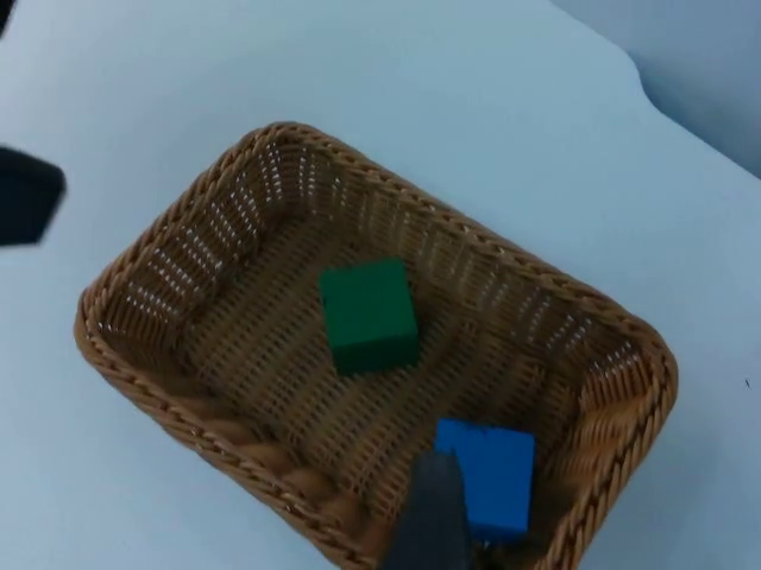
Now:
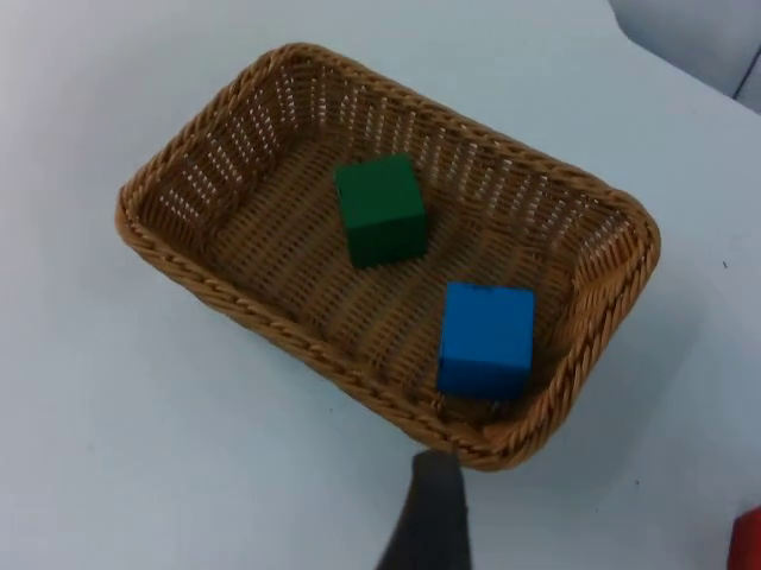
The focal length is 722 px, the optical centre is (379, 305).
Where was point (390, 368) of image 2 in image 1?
[373, 496]
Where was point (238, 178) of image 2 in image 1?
[217, 265]
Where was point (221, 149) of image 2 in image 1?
[198, 238]
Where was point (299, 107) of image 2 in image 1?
[286, 186]
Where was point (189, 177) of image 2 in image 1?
[161, 271]
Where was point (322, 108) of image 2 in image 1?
[312, 188]
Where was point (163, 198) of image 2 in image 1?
[131, 298]
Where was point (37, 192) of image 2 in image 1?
[0, 268]
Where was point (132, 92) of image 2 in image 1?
[108, 151]
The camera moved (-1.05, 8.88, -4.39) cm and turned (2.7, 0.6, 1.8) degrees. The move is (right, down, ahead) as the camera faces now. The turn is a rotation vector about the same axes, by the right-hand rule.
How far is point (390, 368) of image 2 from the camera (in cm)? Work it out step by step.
In image 1: (373, 496)
Lens distortion: small
Without the rotation = (373, 496) rotated by (-2.7, -0.6, -1.8) degrees = (372, 533)
Shift in y = 533 - 368 = 165 px
Pixels from centre = 533 - 305 = 228 px
Depth = (focal length × move down - pixels from centre × move ahead) / shift = (722 × 8.88 - 228 × (-4.39)) / 165 = (6411.36 - (-1000.92)) / 165 = 7412.28 / 165 = 44.9 cm
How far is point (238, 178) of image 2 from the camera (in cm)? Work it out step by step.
In image 1: (217, 265)
Lens distortion: small
Without the rotation = (217, 265) rotated by (-2.7, -0.6, -1.8) degrees = (209, 304)
Shift in y = 304 - 178 = 126 px
Pixels from centre = 304 - 305 = -1 px
Depth = (focal length × move down - pixels from centre × move ahead) / shift = (722 × 8.88 - (-1) × (-4.39)) / 126 = (6411.36 - 4.39) / 126 = 6406.97 / 126 = 50.8 cm
